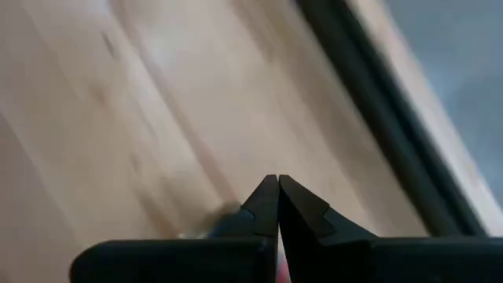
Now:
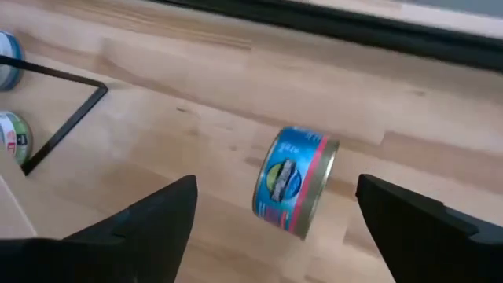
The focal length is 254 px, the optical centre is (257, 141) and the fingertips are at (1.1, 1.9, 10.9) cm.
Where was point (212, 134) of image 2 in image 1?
[124, 117]
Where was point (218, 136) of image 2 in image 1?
[129, 127]
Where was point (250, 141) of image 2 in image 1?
[164, 171]
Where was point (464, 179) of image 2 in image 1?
out of view
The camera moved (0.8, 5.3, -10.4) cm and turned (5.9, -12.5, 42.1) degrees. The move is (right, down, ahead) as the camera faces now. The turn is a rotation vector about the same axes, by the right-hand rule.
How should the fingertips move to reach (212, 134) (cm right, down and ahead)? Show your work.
Same point in image 1: (124, 117)
Lens distortion: small
Without the rotation = (124, 117) rotated by (-5.9, 12.5, -42.1) degrees = (208, 212)
Disparity in y = 212 - 134 = 78 px
Pixels from centre = 212 - 141 = 71 px
Depth = (focal length * move down - pixels from centre * move ahead) / disparity = (254 * 5.3 - 71 * (-10.4)) / 78 = (1346.2 - (-738.4)) / 78 = 2084.6 / 78 = 26.7 cm
Right of the camera = (x - centre x) * depth / focal length = (212 - 257) * 26.7 / 254 = -4.7 cm
Down from the camera = (y - centre y) * depth / focal length = (134 - 141) * 26.7 / 254 = -0.7 cm
Offset = (right, down, depth) - fingertips = (-4.7, -0.7, 26.7) - (1.1, 1.9, 10.9) = (-5.8, -2.6, 15.8) cm
Would the fingertips close on that exact spot? no
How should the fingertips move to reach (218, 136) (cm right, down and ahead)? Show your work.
Same point in image 1: (129, 127)
Lens distortion: small
Without the rotation = (129, 127) rotated by (-5.9, 12.5, -42.1) degrees = (217, 217)
Disparity in y = 217 - 136 = 81 px
Pixels from centre = 217 - 141 = 76 px
Depth = (focal length * move down - pixels from centre * move ahead) / disparity = (254 * 5.3 - 76 * (-10.4)) / 81 = (1346.2 - (-790.4)) / 81 = 2136.6 / 81 = 26.4 cm
Right of the camera = (x - centre x) * depth / focal length = (218 - 257) * 26.4 / 254 = -4.1 cm
Down from the camera = (y - centre y) * depth / focal length = (136 - 141) * 26.4 / 254 = -0.5 cm
Offset = (right, down, depth) - fingertips = (-4.1, -0.5, 26.4) - (1.1, 1.9, 10.9) = (-5.2, -2.4, 15.5) cm
Would the fingertips close on that exact spot? no
